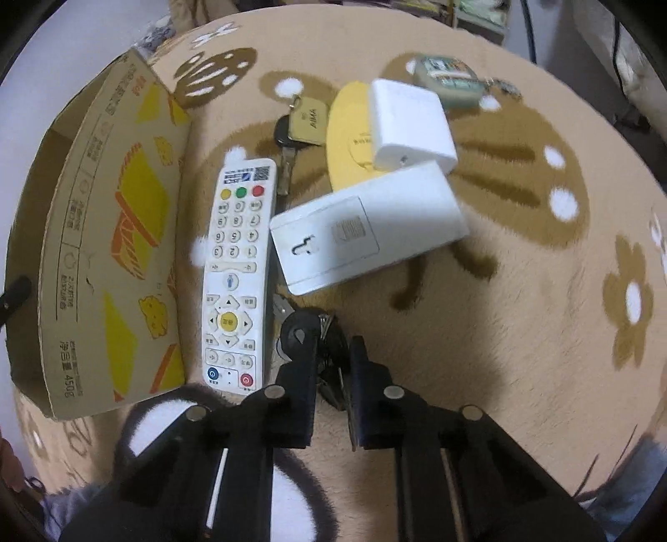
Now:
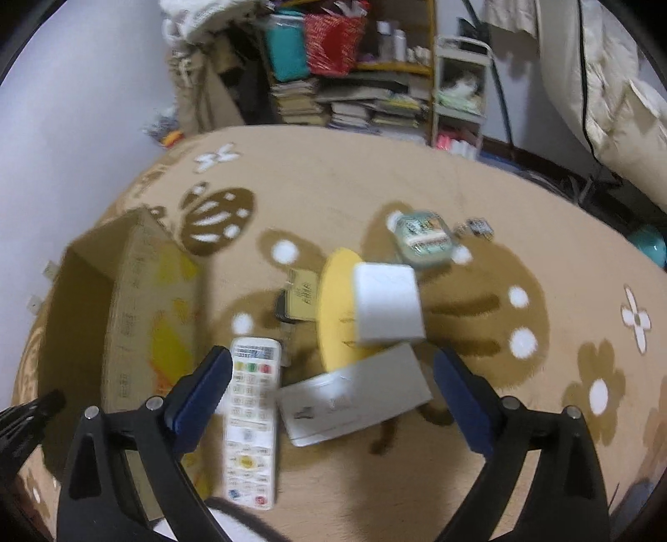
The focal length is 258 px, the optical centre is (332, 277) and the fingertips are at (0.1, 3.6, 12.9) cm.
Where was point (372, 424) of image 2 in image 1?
[396, 260]
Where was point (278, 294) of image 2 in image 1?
[279, 120]
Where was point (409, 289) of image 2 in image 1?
[436, 108]
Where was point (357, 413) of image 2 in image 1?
[376, 244]
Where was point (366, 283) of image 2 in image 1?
[385, 93]
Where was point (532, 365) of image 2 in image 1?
[575, 231]
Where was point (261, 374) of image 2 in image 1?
[252, 198]
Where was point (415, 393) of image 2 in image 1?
[450, 222]
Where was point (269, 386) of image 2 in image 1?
[261, 211]
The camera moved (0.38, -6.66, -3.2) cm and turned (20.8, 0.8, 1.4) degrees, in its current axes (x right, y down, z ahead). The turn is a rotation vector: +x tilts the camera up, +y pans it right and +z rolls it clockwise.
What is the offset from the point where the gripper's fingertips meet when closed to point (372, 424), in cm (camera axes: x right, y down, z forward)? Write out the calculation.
Same point in image 1: (396, 260)
Lens distortion: too large to triangulate
Depth by eye ≈ 16.1 cm
Right of the camera ≈ 2.8 cm
Down from the camera ≈ 10.5 cm
From the fingertips = (right, down, depth) - fingertips = (2.8, 10.5, 16.1) - (0.1, 3.6, 12.9) = (2.7, 6.9, 3.2) cm
Between the fingers? no
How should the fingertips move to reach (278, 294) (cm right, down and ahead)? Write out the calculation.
Same point in image 1: (279, 120)
Lens distortion: too large to triangulate
Depth by eye ≈ 22.6 cm
Right of the camera = (x - centre x) * depth / focal length = (278 - 332) * 22.6 / 258 = -4.7 cm
Down from the camera = (y - centre y) * depth / focal length = (294 - 277) * 22.6 / 258 = 1.5 cm
From the fingertips = (right, down, depth) - fingertips = (-4.7, 1.5, 22.6) - (0.1, 3.6, 12.9) = (-4.8, -2.1, 9.7) cm
Between the fingers? no
